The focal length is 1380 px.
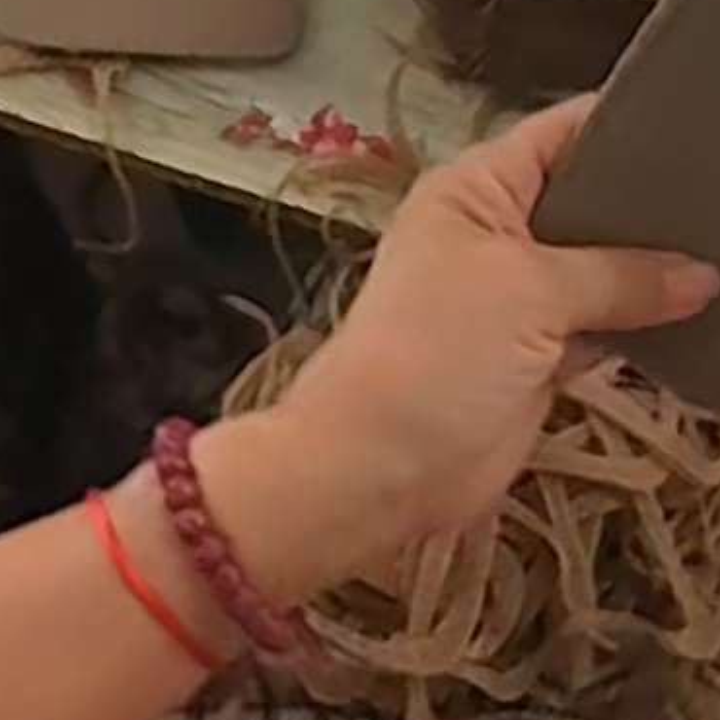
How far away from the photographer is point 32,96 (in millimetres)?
512

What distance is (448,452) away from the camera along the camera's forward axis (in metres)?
0.326

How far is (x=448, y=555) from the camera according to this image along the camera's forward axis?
41.6 centimetres

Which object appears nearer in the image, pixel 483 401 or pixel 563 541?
pixel 483 401

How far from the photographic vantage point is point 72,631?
321 millimetres

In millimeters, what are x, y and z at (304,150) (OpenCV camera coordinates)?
(-20, -77, 500)

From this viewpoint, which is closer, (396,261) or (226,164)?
(396,261)

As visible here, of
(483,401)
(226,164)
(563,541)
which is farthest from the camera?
(226,164)

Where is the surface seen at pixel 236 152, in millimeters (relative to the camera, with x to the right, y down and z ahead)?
(-45, -76, 500)

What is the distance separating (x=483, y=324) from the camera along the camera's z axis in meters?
0.310

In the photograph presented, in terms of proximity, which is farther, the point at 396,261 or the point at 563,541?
the point at 563,541

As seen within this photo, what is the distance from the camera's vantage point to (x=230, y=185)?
49.5cm

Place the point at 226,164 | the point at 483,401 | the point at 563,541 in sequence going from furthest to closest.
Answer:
the point at 226,164 > the point at 563,541 > the point at 483,401

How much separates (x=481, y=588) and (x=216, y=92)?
212 millimetres

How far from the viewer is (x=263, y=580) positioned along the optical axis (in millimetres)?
335

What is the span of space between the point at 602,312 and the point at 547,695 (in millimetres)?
150

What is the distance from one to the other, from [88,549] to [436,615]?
12.5 cm

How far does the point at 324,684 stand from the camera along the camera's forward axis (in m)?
0.425

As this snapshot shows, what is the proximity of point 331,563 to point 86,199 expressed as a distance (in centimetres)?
79.4

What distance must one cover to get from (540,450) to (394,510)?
0.108m

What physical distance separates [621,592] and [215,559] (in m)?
0.183

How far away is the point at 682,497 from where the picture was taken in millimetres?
440

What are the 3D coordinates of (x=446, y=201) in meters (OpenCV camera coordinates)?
(0.022, -0.039, 0.338)
